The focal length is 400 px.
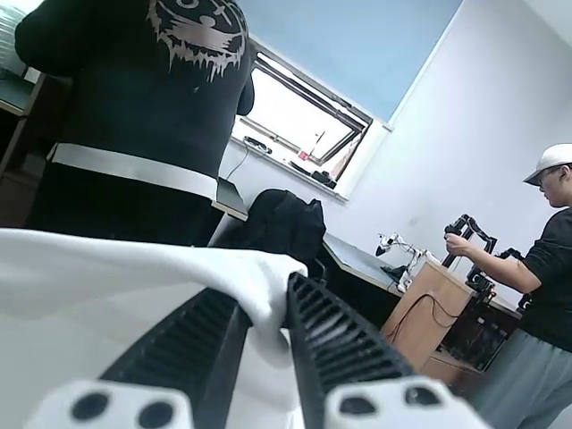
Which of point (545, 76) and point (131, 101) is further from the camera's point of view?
point (545, 76)

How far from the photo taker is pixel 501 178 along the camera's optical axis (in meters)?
2.886

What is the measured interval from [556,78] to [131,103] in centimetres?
299.4

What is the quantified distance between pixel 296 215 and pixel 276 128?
60.5 centimetres

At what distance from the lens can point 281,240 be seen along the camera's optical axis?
2187 millimetres

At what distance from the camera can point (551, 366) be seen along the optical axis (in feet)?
4.844

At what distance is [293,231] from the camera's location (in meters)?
2.199

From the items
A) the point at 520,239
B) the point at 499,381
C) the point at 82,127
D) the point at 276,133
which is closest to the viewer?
the point at 82,127

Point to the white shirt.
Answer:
[135, 278]

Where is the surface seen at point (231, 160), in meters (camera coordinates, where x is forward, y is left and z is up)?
(2.441, 0.382, 0.330)

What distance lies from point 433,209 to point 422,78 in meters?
0.886

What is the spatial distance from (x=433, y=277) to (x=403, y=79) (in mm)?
1260

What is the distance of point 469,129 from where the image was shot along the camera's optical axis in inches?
106.88

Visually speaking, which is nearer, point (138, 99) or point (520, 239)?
point (138, 99)

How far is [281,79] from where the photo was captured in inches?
93.27

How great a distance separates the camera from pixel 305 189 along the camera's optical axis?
259.7 centimetres

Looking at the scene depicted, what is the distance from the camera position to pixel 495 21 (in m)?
2.530

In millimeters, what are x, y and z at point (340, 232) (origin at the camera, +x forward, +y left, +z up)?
(2725, -317, -122)
